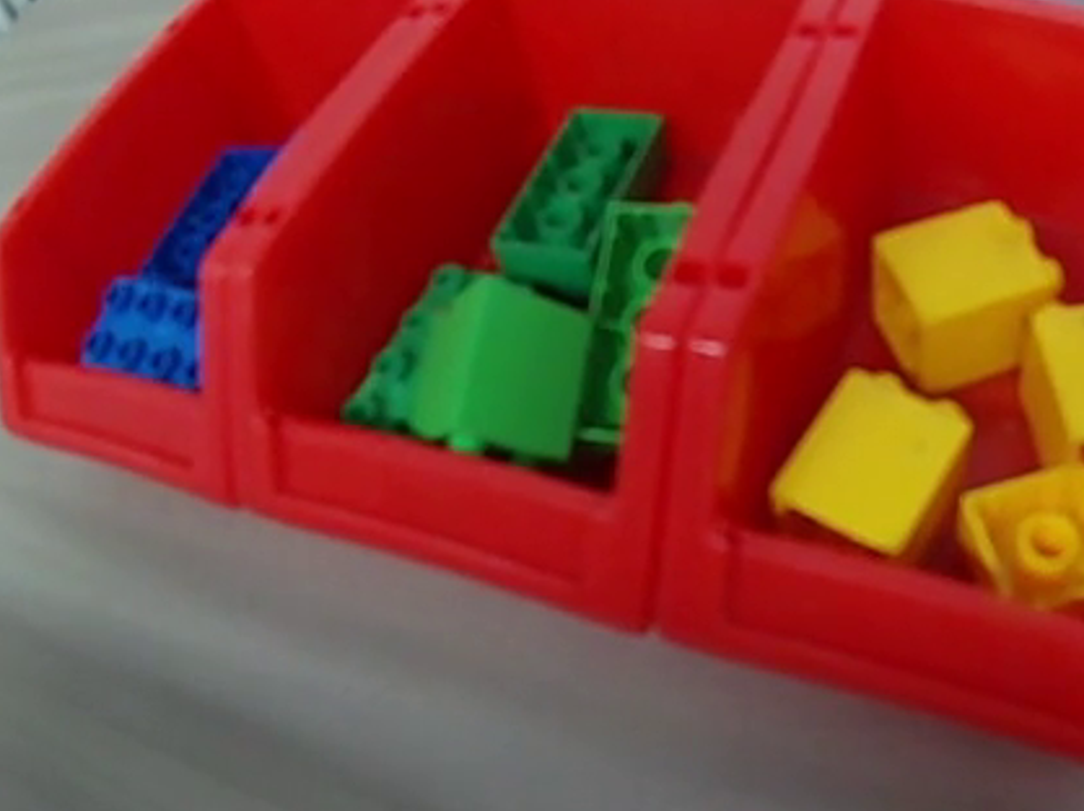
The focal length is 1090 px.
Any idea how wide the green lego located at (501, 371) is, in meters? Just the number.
0.040

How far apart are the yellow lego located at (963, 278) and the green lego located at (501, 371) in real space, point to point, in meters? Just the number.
0.115

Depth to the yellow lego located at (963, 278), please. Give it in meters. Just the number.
0.258

